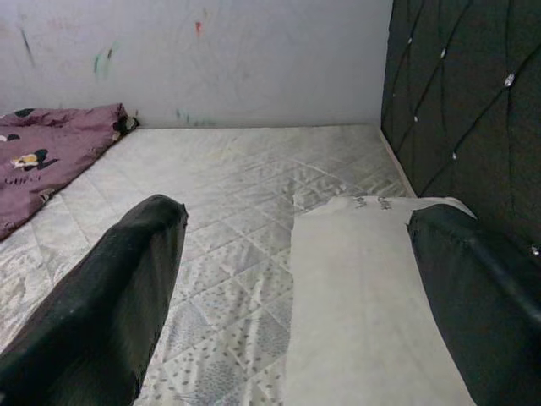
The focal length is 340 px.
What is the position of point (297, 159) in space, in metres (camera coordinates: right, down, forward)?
(0.088, -0.136, 1.152)

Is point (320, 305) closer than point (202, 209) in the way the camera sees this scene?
Yes

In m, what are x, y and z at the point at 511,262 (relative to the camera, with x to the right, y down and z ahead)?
(0.048, 0.012, 0.068)

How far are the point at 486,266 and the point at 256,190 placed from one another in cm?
92.6

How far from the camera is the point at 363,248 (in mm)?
514

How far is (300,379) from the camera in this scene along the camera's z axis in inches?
15.78

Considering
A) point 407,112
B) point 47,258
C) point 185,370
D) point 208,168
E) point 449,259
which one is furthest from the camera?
point 208,168

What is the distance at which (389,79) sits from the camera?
3.961 feet

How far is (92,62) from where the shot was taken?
1.41 metres

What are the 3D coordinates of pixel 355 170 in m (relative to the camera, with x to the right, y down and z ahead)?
(0.260, -0.092, 1.062)

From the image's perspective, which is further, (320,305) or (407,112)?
(407,112)

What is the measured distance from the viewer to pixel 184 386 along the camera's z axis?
508 millimetres

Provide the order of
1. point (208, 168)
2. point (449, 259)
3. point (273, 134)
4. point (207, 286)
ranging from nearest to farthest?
1. point (449, 259)
2. point (207, 286)
3. point (208, 168)
4. point (273, 134)

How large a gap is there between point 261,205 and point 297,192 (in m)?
0.12

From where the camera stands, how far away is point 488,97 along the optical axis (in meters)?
0.56

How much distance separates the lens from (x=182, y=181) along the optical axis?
1.07 metres

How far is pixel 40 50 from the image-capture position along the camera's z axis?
1.41 metres

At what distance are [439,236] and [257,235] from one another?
2.402 ft

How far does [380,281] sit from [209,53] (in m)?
1.19

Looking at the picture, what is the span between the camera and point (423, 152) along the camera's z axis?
864 mm

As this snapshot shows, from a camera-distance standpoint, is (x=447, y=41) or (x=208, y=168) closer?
(x=447, y=41)

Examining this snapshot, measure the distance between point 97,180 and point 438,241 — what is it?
1180 mm

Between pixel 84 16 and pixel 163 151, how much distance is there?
0.62m
